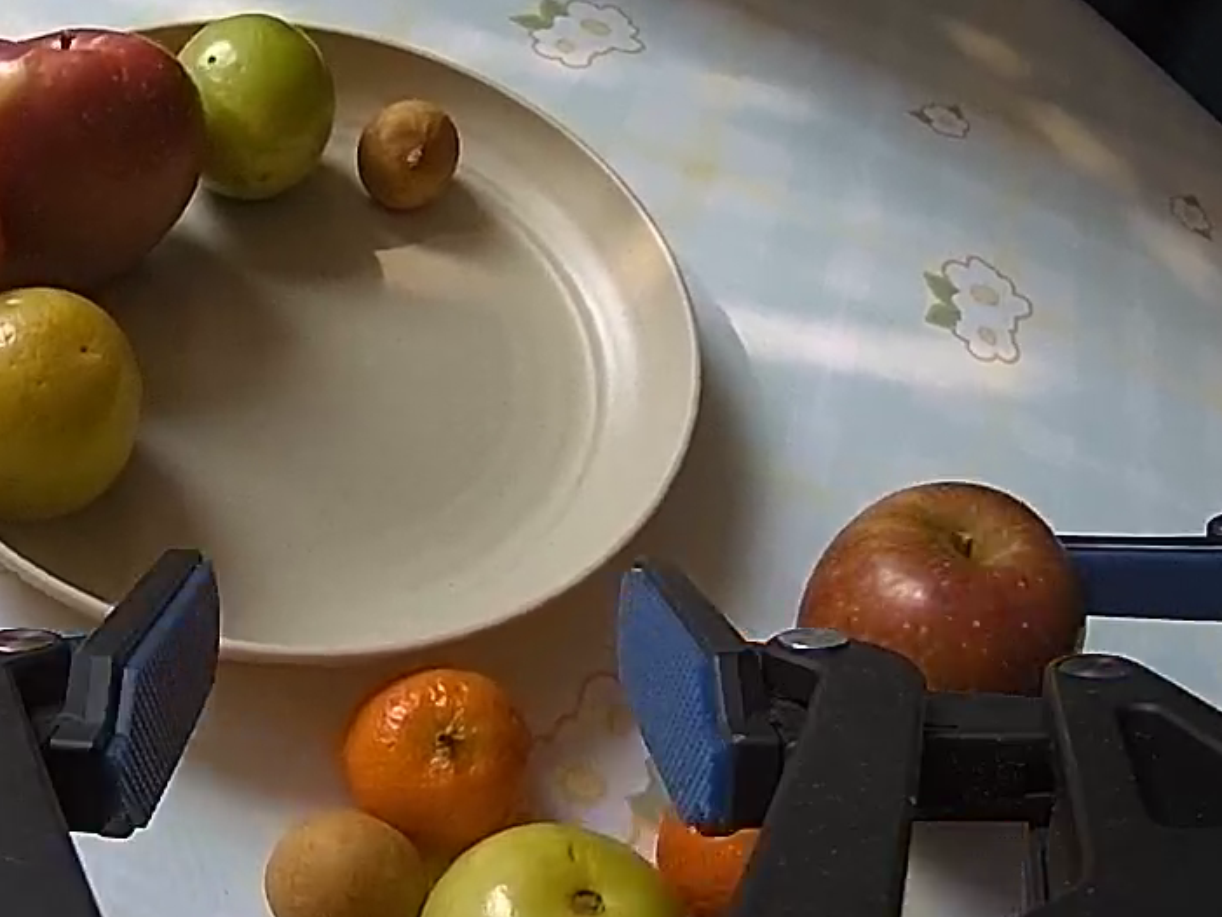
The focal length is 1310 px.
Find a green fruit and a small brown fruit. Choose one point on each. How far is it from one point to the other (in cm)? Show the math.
Green fruit: pixel (260, 105), depth ≈ 32.0 cm
Small brown fruit: pixel (407, 154), depth ≈ 34.1 cm
Offset across the image ≈ 3.7 cm
Depth offset = 34.1 - 32.0 = 2.1 cm
Total distance = sqrt(offset across the image^2 + depth offset^2) = sqrt(3.7^2 + 2.1^2) = 4.3 cm
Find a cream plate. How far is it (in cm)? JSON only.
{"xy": [436, 417], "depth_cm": 31.0}
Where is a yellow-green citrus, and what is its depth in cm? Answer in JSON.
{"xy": [25, 403], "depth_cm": 24.0}
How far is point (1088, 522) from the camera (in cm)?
33.1
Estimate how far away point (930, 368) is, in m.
0.359
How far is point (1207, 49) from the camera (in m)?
0.556
